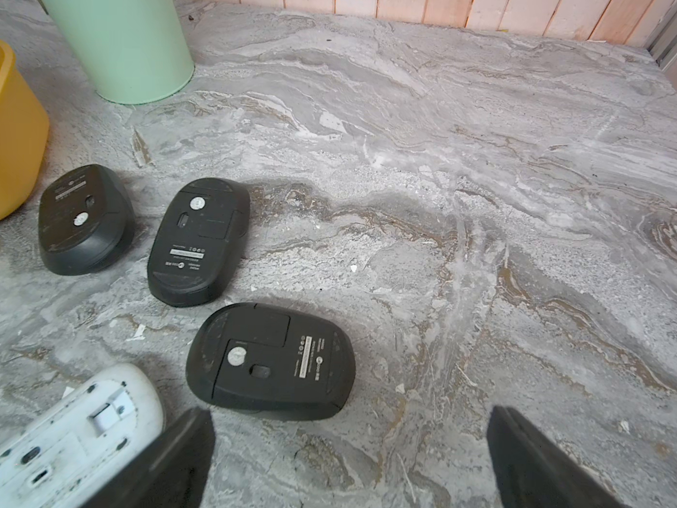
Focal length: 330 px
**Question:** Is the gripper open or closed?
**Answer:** The gripper is open, with its two fingers spread well apart.

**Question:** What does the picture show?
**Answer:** Several upside-down computer mice, three black and one white, lie on a grey marbled surface near a pale green container and a yellow object, with gripper fingers at the bottom edge.

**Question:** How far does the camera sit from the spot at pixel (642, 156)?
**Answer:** Around 32.7 cm.

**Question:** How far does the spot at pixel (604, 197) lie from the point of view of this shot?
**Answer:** Around 29.7 cm.

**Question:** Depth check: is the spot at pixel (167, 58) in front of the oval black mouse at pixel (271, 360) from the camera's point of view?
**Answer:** No.

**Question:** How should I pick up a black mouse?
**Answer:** Grip it gently by its two long sides and lift it straight up without squeezing hard.

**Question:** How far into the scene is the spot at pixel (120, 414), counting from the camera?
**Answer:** Around 18.5 cm.

